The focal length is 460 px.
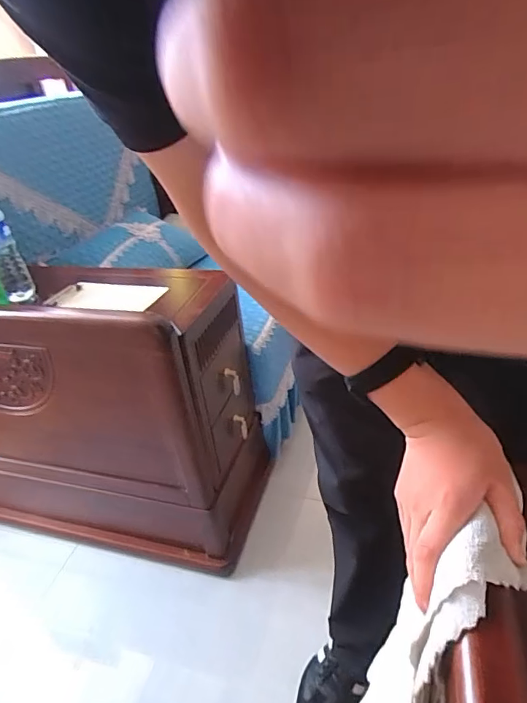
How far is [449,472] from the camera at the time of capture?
0.369 metres

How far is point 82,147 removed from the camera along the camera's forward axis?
1.433 meters

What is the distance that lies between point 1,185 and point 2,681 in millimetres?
1874

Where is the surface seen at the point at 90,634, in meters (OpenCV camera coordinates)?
(-0.450, 0.735, 1.157)

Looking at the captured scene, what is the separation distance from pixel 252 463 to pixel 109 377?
448mm

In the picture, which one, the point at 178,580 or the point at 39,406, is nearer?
the point at 39,406

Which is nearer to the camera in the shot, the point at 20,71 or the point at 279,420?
the point at 279,420

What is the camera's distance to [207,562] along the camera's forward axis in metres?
1.089

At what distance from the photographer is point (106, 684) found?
6.991ft

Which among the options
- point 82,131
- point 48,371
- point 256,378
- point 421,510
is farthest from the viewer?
point 82,131

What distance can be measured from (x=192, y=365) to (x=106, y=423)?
0.863ft

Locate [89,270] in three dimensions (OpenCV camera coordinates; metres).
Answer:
(-0.518, -0.237, 1.392)

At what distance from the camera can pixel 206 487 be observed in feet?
3.085

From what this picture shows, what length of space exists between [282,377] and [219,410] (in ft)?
1.006

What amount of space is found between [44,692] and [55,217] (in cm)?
195.9

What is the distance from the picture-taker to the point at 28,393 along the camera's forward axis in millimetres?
944

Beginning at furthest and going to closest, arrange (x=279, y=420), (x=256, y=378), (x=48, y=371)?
1. (x=279, y=420)
2. (x=256, y=378)
3. (x=48, y=371)

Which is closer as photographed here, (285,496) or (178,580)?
(178,580)

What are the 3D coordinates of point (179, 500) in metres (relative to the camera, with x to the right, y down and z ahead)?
(-0.186, 0.331, 1.005)

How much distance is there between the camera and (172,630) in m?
1.135

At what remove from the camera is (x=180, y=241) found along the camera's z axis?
1.523 meters

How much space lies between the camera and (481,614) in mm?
303

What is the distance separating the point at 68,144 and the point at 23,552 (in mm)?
1310
